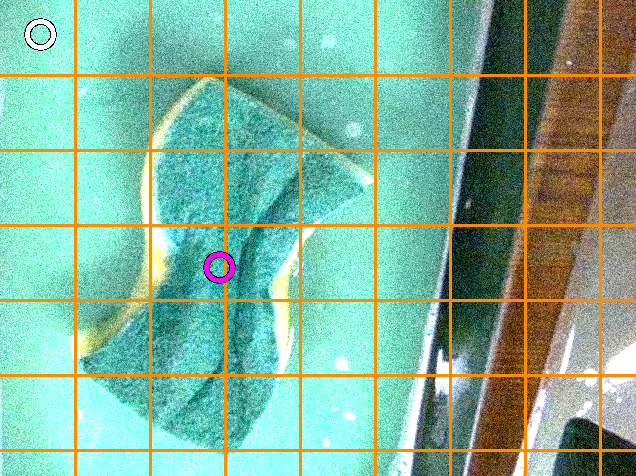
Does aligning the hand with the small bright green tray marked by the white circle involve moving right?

Nope.

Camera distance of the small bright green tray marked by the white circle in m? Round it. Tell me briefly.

Close to 0.20 m.

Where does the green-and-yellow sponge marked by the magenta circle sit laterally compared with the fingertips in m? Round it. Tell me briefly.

0.02 m to the left or so.

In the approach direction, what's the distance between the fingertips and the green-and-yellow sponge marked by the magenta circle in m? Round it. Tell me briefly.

Still 0.11 m.

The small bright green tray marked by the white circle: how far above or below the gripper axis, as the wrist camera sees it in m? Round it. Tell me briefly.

Roughly 0.05 m up.

